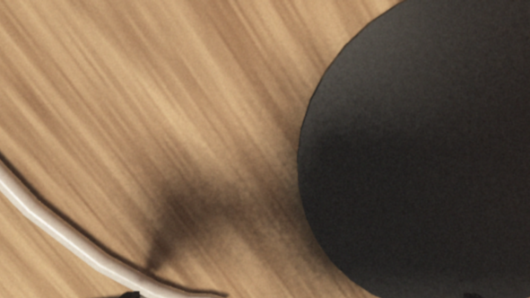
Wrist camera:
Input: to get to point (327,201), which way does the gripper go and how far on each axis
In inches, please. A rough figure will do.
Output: 0 right; 1 up; 0 forward
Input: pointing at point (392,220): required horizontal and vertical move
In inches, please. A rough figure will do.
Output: 1 right; 1 up
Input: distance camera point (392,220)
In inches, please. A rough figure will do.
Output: 6
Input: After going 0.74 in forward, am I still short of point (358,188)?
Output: No.
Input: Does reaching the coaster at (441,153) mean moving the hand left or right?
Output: right
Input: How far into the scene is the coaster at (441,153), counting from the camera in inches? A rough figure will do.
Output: 5
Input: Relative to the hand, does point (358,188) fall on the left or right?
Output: right
